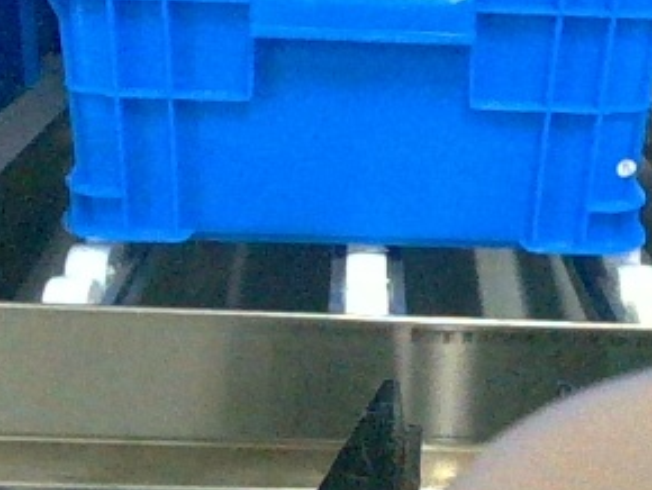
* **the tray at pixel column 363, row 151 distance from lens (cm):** 45.6
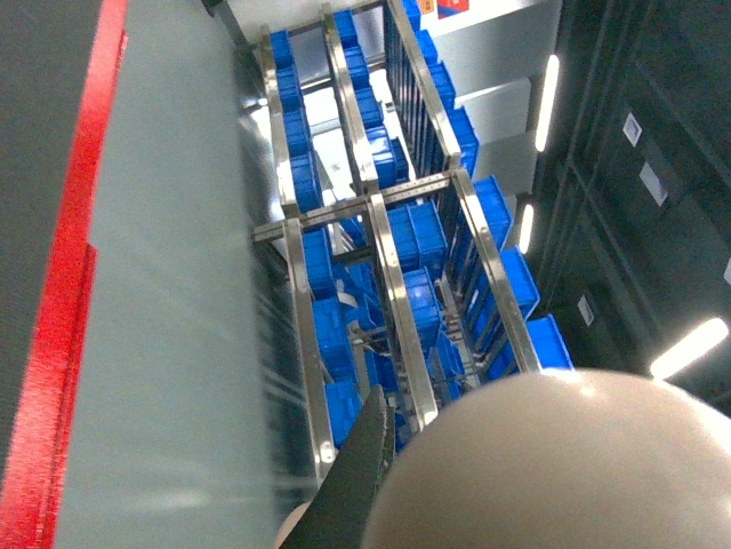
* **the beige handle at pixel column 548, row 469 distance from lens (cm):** 7.0
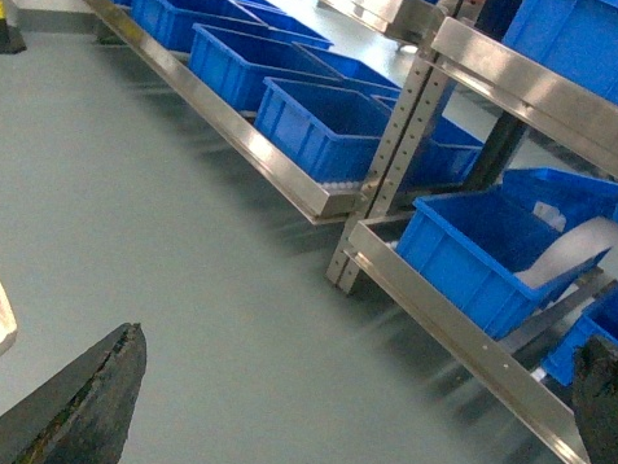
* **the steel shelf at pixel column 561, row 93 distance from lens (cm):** 93.3
